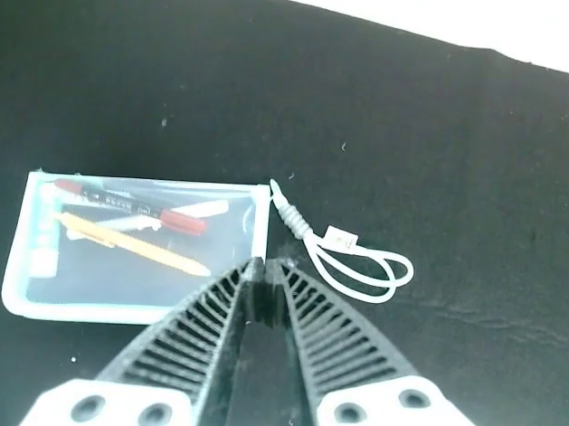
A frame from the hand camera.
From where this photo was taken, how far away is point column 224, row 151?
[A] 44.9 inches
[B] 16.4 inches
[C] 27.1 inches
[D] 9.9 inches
B
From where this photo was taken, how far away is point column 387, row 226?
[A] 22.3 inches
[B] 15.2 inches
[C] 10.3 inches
B
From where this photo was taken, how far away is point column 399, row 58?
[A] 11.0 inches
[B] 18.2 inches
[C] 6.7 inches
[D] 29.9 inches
B
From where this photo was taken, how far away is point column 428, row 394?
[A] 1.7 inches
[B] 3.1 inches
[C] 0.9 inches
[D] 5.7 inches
B
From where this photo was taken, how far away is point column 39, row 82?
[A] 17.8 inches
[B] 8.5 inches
A
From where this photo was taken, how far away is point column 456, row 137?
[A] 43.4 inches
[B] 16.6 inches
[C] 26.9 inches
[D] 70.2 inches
B
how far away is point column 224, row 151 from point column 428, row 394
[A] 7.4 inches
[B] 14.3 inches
B
